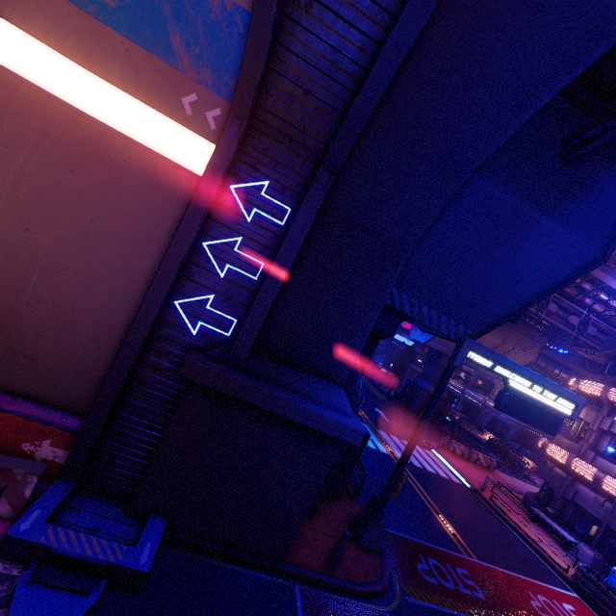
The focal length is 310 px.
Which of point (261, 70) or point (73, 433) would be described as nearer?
point (261, 70)

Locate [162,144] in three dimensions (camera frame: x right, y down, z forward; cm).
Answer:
(-344, -385, 727)

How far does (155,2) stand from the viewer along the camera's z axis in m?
5.69

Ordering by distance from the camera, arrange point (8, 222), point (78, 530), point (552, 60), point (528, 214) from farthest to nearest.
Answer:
point (528, 214) > point (8, 222) > point (78, 530) > point (552, 60)

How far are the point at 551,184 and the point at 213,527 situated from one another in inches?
467

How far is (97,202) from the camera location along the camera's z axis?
22.5 ft

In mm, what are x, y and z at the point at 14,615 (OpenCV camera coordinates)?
(-4416, 4633, 4641)

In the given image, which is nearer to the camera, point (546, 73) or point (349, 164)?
point (546, 73)

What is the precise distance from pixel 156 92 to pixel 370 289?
632 centimetres

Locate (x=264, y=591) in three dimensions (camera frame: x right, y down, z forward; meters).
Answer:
(-0.98, 6.35, 6.89)

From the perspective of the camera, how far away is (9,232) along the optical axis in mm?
6566

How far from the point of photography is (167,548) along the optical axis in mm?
6809

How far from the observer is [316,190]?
269 inches

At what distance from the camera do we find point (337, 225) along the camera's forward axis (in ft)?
24.2

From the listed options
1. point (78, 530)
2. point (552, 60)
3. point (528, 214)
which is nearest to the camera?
point (552, 60)

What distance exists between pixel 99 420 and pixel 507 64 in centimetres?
1027

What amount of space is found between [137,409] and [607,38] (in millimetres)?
10617

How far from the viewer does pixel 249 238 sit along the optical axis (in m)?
7.02

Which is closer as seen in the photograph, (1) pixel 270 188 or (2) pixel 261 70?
(2) pixel 261 70

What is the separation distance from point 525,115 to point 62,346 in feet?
35.0

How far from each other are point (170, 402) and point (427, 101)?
826 centimetres

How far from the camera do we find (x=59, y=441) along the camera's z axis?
6773 millimetres

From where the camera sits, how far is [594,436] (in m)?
18.6
